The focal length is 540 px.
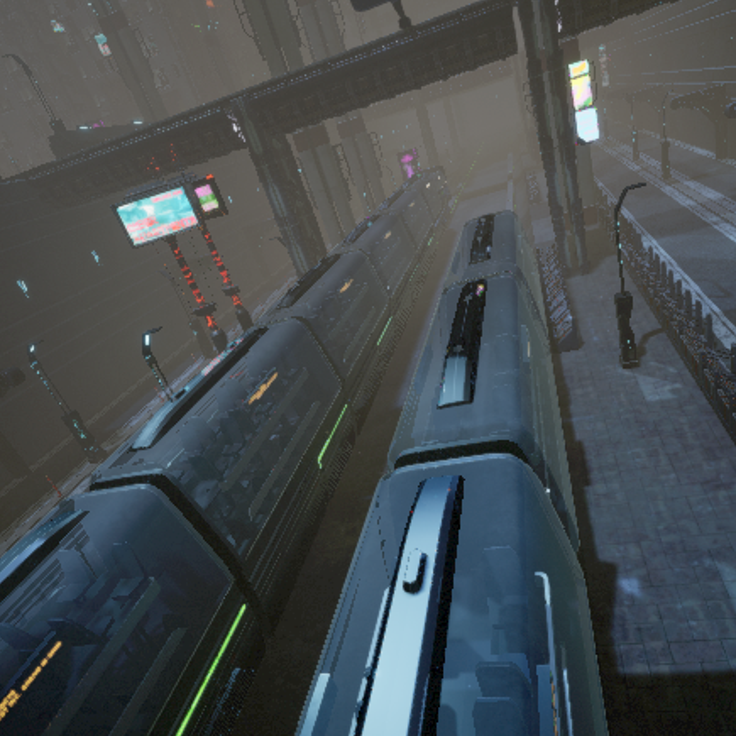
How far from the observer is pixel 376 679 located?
14.0ft

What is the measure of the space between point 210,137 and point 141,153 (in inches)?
159

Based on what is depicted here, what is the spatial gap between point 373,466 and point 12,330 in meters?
20.0

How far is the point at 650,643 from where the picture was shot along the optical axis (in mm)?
8835

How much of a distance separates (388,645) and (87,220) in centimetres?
3559

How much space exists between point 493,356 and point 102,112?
71.9m

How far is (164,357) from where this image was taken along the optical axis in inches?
1493

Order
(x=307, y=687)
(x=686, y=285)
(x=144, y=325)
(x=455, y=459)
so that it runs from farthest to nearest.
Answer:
(x=144, y=325) → (x=686, y=285) → (x=307, y=687) → (x=455, y=459)

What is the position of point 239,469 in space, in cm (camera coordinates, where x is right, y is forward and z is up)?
(-288, 1245, -235)

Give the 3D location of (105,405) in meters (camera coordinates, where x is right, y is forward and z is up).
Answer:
(-14.86, 32.37, -2.29)

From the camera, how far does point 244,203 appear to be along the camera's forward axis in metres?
52.4

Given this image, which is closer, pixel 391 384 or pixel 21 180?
pixel 391 384

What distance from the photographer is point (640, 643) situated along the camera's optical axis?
890 centimetres

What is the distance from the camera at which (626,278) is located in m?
24.6

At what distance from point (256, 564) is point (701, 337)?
1559 centimetres

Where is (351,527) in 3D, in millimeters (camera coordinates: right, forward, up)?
(-484, 16478, -4957)

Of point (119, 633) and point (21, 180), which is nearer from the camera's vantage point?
point (119, 633)

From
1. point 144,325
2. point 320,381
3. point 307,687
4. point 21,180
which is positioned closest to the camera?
point 307,687

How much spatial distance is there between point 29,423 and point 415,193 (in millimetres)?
27330

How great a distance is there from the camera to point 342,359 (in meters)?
21.3

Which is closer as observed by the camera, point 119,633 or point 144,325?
point 119,633

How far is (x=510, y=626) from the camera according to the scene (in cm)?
613

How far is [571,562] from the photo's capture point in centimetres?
784
